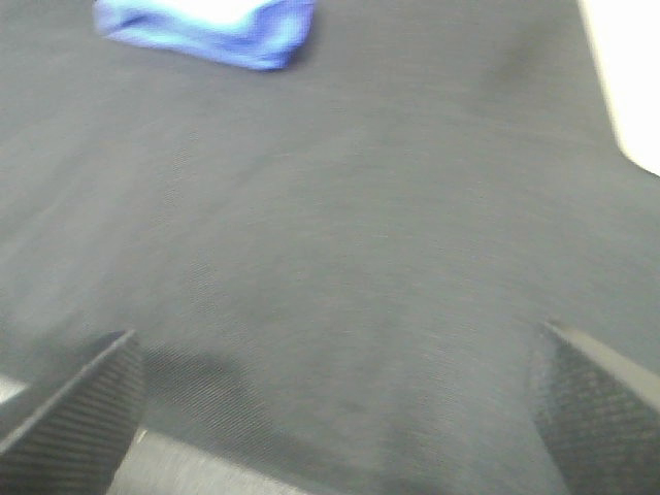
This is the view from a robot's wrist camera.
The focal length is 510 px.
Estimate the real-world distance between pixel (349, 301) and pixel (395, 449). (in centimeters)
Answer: 9.6cm
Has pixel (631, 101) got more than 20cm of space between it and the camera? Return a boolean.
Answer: true
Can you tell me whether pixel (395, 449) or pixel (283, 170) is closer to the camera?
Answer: pixel (395, 449)
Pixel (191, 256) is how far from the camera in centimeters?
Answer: 37.2cm
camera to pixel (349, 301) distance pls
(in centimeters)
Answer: 35.4cm
